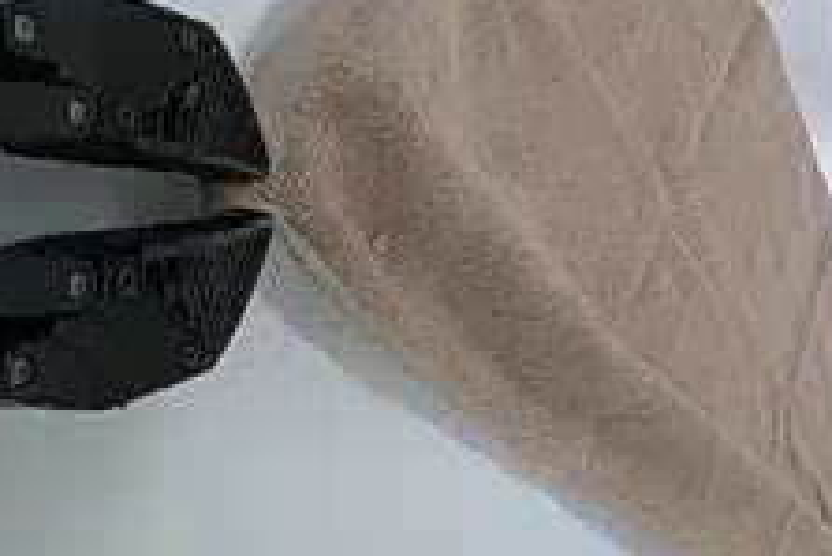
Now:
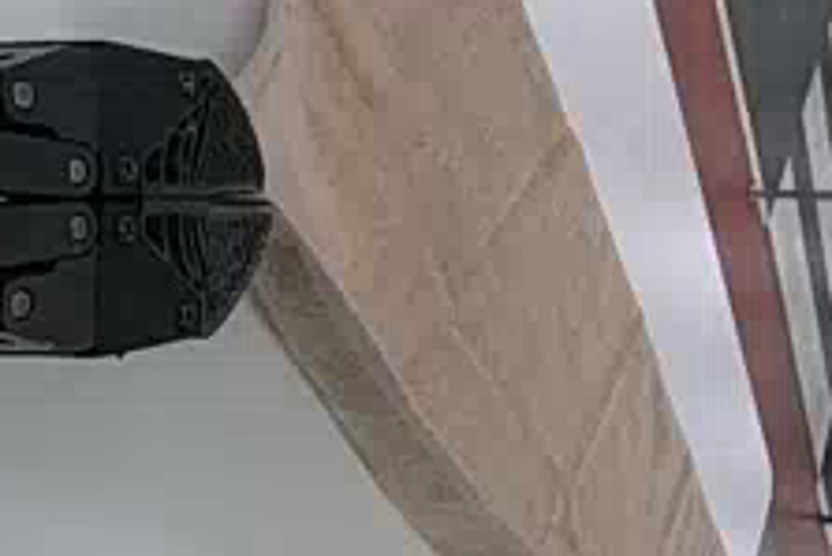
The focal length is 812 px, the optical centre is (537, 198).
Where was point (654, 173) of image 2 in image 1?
[825, 51]
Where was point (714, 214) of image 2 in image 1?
hidden
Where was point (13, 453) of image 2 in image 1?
[196, 379]
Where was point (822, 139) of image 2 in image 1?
out of view
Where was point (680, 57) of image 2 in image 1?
out of view
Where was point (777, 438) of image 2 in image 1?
out of view
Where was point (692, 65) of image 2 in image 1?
out of view
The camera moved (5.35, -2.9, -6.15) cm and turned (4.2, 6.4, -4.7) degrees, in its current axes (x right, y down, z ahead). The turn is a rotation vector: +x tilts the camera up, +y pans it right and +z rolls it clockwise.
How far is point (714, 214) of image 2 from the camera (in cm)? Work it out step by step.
Same point in image 1: hidden, so can't triangulate
Depth ≈ 336.4 cm
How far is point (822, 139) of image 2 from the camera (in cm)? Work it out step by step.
Same point in image 1: out of view, so can't triangulate
Depth ≈ 532.8 cm
